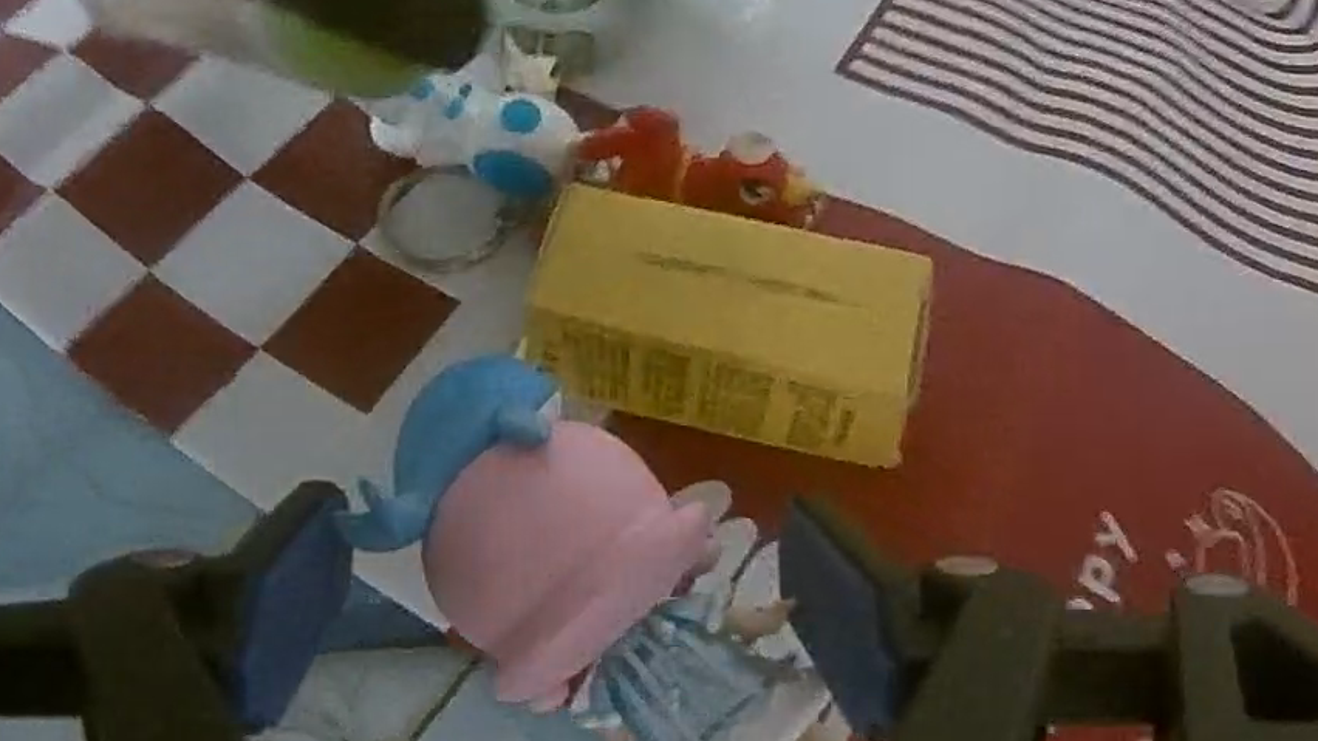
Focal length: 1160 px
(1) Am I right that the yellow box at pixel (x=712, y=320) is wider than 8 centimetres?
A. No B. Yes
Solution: A
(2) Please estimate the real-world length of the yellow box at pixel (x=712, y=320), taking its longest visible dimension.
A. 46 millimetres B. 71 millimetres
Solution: B
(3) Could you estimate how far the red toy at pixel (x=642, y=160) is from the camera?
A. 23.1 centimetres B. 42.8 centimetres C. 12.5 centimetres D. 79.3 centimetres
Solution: A
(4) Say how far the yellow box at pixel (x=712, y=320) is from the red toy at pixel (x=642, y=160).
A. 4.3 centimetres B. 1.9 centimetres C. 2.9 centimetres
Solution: A
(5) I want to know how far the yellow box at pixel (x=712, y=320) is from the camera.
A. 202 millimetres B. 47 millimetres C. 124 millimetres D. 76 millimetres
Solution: A
